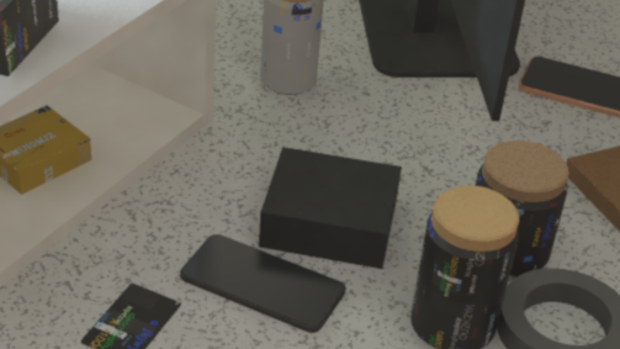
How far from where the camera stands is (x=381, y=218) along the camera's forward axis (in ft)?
3.646

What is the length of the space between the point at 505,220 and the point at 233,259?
264mm

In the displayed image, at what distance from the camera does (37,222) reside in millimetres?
1116

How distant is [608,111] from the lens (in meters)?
1.343

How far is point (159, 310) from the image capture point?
106.0cm

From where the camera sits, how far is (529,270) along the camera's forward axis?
1122mm

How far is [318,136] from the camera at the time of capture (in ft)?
4.200

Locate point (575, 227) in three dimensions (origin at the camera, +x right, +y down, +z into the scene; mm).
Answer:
(258, 52, 1192)

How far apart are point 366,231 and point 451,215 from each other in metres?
0.133

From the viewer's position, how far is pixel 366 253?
111.5cm

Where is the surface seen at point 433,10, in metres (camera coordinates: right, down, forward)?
(0.144, -0.192, 1.421)

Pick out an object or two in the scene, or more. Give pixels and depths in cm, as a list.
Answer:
- jar [464,269]: 97.9 cm
- phone [591,89]: 137.0 cm

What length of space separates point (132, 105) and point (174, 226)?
18.4cm

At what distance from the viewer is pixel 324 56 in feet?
4.604
